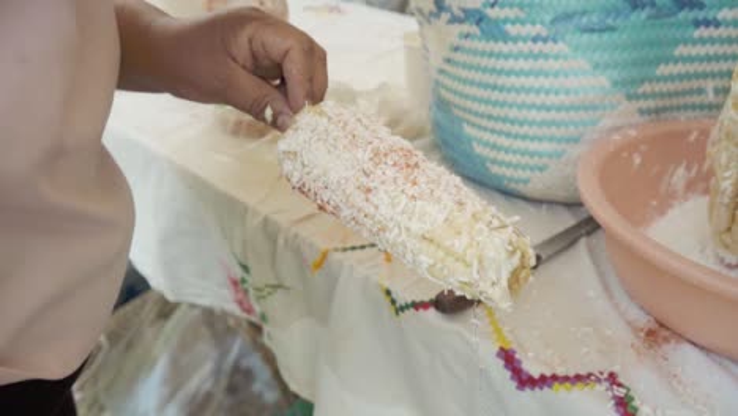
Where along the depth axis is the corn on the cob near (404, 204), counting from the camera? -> Close to 51.6 centimetres.
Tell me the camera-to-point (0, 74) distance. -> Its depth is about 46.9 centimetres.
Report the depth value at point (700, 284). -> I'd estimate 46.7 centimetres.
